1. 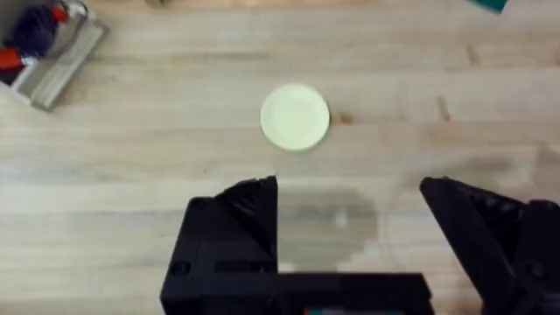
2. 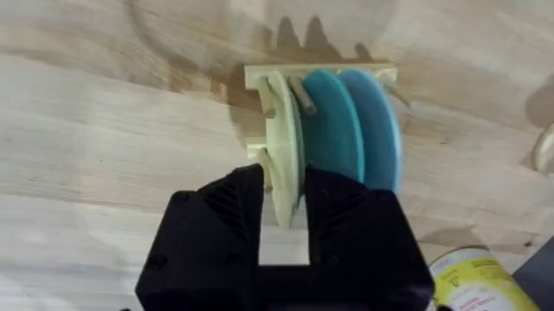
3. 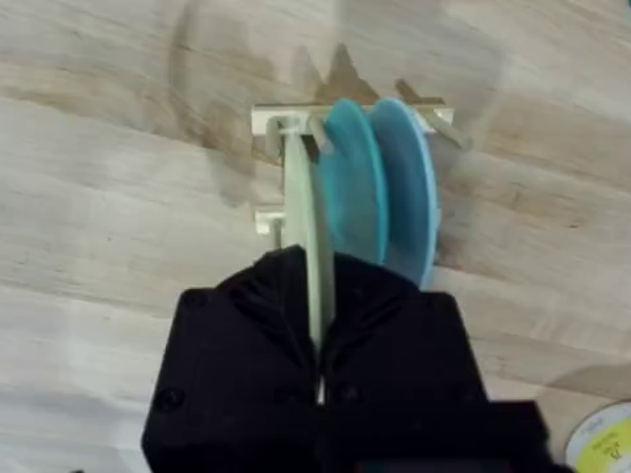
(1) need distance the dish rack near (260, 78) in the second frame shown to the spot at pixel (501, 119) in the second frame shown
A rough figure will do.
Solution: Approximately 10 in.
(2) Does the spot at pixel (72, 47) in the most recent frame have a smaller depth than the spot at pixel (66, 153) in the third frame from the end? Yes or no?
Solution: Yes.
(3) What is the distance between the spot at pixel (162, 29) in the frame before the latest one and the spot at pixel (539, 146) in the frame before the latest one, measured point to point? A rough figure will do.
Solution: Approximately 16 in.
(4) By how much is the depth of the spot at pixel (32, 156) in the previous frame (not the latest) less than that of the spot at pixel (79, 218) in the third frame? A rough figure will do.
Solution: 2 in.
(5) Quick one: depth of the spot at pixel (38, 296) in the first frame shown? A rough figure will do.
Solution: Approximately 20 in.
